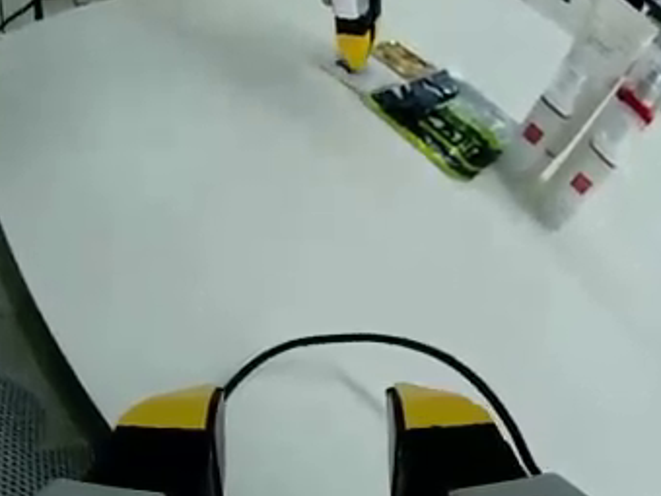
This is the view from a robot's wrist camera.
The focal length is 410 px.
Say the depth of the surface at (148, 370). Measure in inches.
roughly 7.3 inches
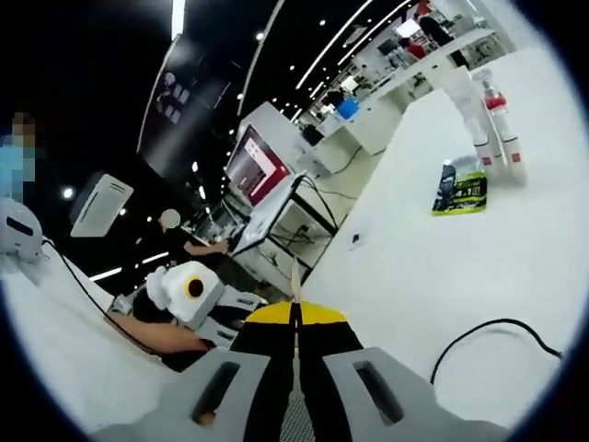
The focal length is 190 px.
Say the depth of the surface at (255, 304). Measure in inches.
roughly 9.2 inches
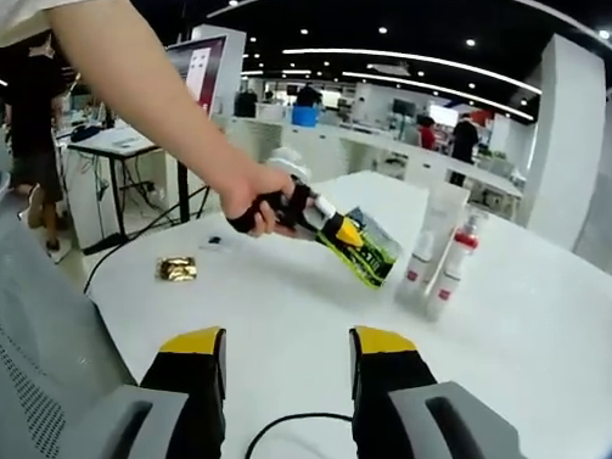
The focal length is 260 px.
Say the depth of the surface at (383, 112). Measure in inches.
roughly 202.3 inches
